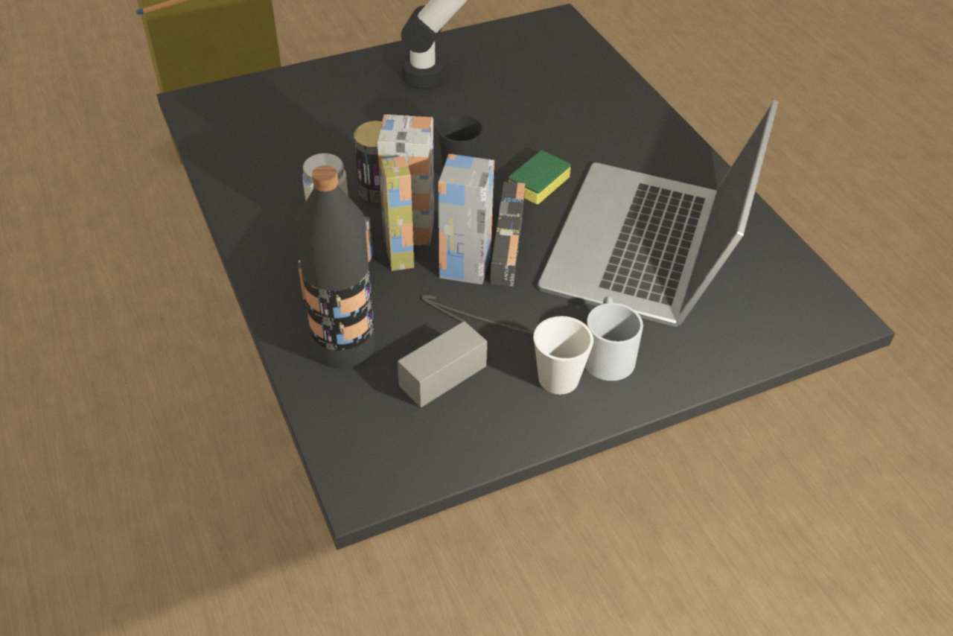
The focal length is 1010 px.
Input: Is distance camera to pixel (93, 529) smaller than 3 feet? (yes/no)
Output: no
Input: How far away from the viewer does the bottle at (335, 273) sit? In feet, please. Roughly is fine. Say it as you would aloud.
Output: four feet
Input: Camera-to-block at (442, 363) range? In feet, please. Roughly is fine. Say it as you would aloud.
Output: four feet
Input: Looking at this photo, what's the depth of the mug at (614, 328)? In feet, please. Roughly is fine. Say it as you would aloud.
Output: five feet
Input: Need depth of the box at (465, 218) from the camera. In feet, please. Roughly is fine. Say it as you would aloud.
Output: five feet
